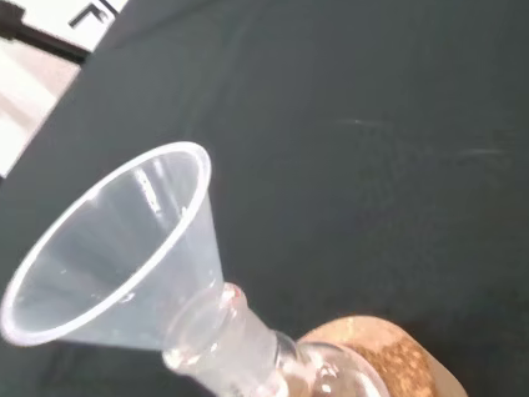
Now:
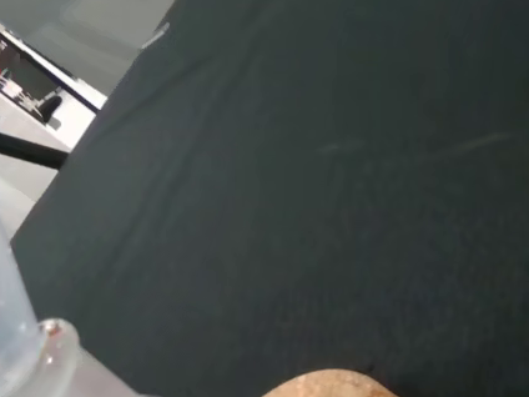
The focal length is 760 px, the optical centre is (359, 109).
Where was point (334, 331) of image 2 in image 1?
[358, 276]
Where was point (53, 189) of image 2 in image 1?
[74, 89]
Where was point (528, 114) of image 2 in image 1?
[520, 137]
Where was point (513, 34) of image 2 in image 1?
[515, 61]
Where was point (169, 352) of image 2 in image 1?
hidden
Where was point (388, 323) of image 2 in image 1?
[401, 279]
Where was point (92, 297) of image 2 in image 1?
hidden
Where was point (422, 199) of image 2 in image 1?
[431, 186]
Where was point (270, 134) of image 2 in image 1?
[299, 91]
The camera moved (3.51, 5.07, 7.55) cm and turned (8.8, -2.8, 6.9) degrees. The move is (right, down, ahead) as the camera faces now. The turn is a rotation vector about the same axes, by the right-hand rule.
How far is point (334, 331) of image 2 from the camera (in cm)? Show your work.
Same point in image 1: (358, 276)
Lens distortion: small
Corrected for the turn = (358, 276) rotated by (-8.8, 2.8, -6.9) degrees = (424, 400)
Shift in x = 424 - 334 = 90 px
Pixels from centre = 424 - 359 = 65 px
Depth = (focal length * move right - pixels from centre * move ahead) / shift = (760 * 3.51 - 65 * 7.55) / 90 = (2667.6 - 490.75) / 90 = 2176.85 / 90 = 24.2 cm
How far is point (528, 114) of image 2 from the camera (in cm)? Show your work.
Same point in image 1: (520, 137)
Lens distortion: small
Corrected for the turn = (520, 137) rotated by (-8.8, 2.8, -6.9) degrees = (572, 234)
Shift in y = 234 - 114 = 120 px
Pixels from centre = 234 - 109 = 125 px
Depth = (focal length * move down - pixels from centre * move ahead) / shift = (760 * 5.07 - 125 * 7.55) / 120 = (3853.2 - 943.75) / 120 = 2909.45 / 120 = 24.2 cm
